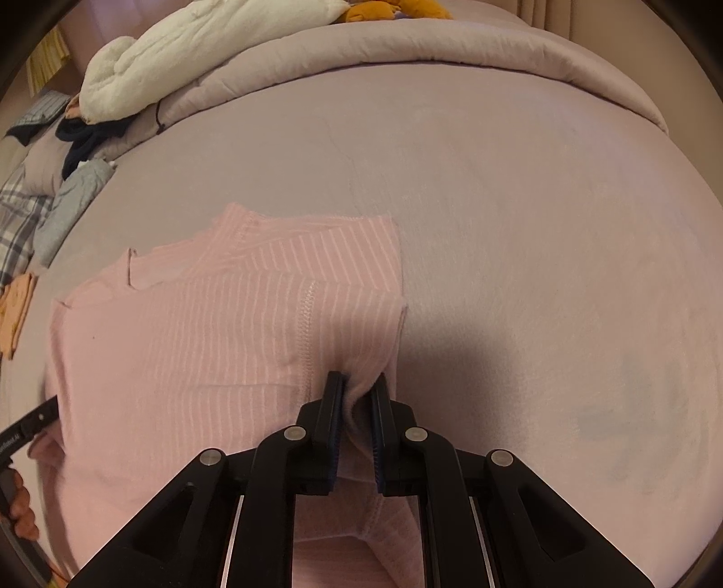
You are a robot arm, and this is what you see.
Estimate depth: the spot at pixel x=149, y=413. Use cm. Roughly is fine. Number only. Answer: 12
I want to know how far the spot at pixel x=221, y=272 is from the camera. Use cm. Roughly is fine. Number only. Answer: 15
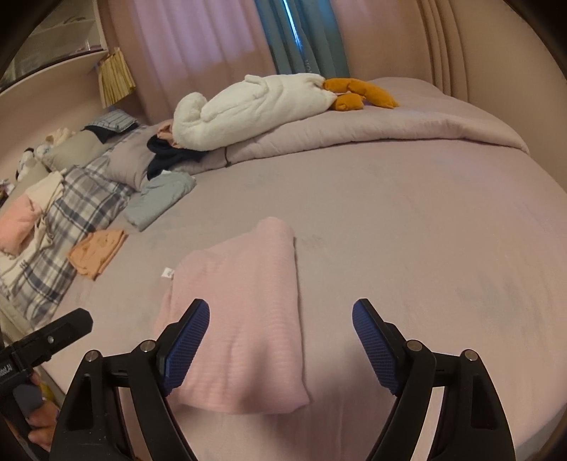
Estimate depth: the spot at pixel x=147, y=79. Use cm. Roughly is fine. Number only. Answer: 100
I want to know how far the spot at pixel x=202, y=214 is from the camera. Use cm. Roughly is fine. Number only. Answer: 49
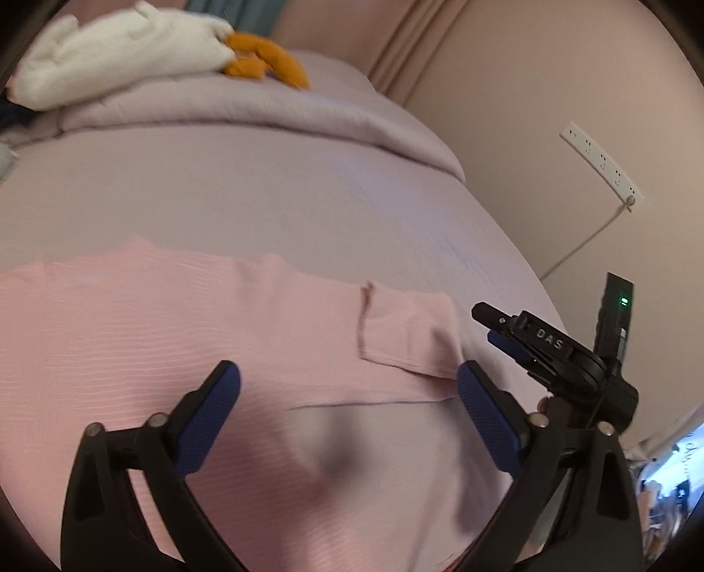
Estimate depth: the spot at pixel x=285, y=182. Use cm. Roughly is fine. Number only. Answer: 37
I want to know how far the spot at pixel x=434, y=211 is from the camera. Use cm. Roughly is fine. Number only. Answer: 53
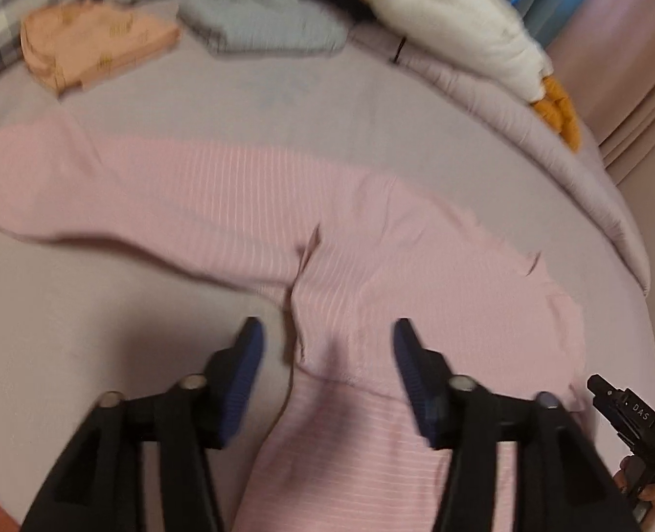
Estimate depth: the spot at pixel x=80, y=183. Use cm. Roughly is fine. Number only. Answer: 16
I want to know how far the spot at pixel x=237, y=10 is from the camera. Use cm. Roughly is fine. Number only. Answer: 31
